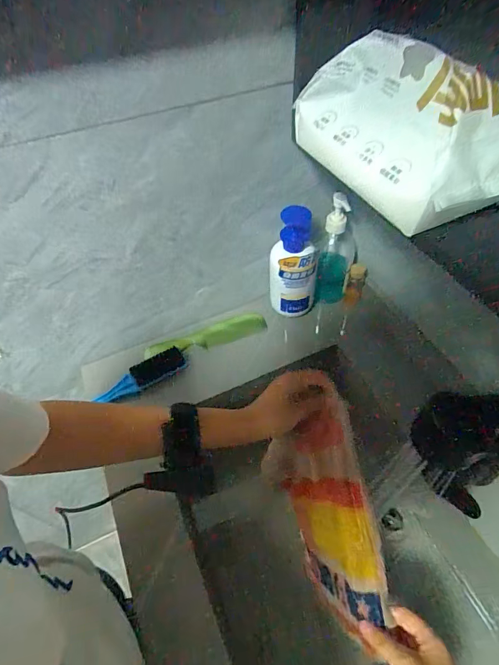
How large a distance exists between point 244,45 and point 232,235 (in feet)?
0.768

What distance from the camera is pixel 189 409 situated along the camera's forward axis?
1.284 ft

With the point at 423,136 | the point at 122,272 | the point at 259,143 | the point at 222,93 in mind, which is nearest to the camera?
the point at 423,136

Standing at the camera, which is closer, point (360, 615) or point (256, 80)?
point (360, 615)

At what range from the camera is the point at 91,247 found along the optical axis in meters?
0.477

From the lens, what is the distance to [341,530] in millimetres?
422

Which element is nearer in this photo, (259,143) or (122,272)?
(259,143)

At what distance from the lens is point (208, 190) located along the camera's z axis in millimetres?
498

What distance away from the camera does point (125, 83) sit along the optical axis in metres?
0.357

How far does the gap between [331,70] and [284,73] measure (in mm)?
63

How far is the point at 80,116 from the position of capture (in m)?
0.364

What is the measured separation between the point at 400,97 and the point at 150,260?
35.0 centimetres

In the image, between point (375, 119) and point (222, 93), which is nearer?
point (375, 119)

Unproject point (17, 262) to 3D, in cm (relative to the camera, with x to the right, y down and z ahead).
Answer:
(-27.2, -8.2, 44.9)

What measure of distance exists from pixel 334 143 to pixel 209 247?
23.6 centimetres

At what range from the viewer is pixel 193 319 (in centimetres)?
66.2

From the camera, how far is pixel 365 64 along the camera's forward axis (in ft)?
1.208

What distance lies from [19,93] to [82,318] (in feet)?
0.985

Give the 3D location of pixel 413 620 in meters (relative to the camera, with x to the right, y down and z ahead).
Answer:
(0.158, 0.279, 0.370)

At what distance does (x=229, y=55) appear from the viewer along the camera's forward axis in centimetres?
38.4

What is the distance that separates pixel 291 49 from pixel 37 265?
1.236 ft

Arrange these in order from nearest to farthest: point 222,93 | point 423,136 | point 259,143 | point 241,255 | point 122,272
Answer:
point 423,136
point 222,93
point 259,143
point 122,272
point 241,255

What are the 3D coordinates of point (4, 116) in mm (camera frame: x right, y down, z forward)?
(-217, -191, 339)
